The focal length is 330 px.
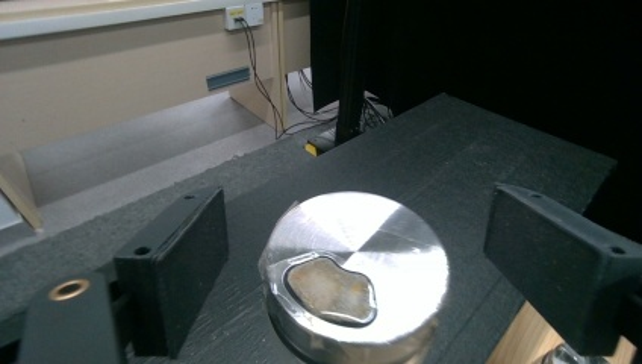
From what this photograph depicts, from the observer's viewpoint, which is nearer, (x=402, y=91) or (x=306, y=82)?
(x=402, y=91)

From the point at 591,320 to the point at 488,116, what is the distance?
41.0 centimetres

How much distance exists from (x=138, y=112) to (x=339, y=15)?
976 mm

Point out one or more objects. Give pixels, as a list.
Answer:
- silver lid (356, 257)

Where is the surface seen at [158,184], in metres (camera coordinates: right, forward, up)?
(-0.779, 1.566, -0.009)

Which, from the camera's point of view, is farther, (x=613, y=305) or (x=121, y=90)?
(x=121, y=90)

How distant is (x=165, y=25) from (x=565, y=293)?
1.53 m

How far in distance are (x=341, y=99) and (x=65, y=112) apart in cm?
111.6

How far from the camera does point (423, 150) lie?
0.36m

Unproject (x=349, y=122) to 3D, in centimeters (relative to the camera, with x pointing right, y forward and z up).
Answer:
(13.4, 160.3, 29.3)

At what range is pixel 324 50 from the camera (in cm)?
159.7

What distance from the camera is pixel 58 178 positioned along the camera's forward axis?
1.57 m

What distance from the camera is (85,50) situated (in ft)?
3.80

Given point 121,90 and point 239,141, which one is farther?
point 239,141

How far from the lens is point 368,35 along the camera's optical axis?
1380 mm

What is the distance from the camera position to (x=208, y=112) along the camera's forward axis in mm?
2116

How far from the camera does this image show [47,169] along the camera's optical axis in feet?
5.33

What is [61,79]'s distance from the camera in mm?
1156
